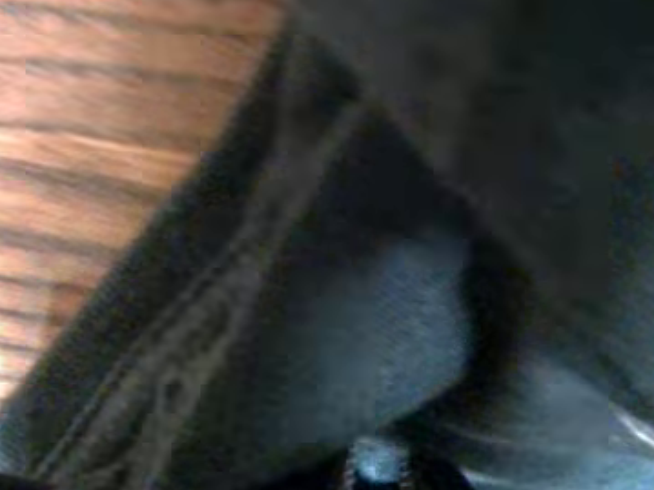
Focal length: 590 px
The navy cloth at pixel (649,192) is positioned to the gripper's right.
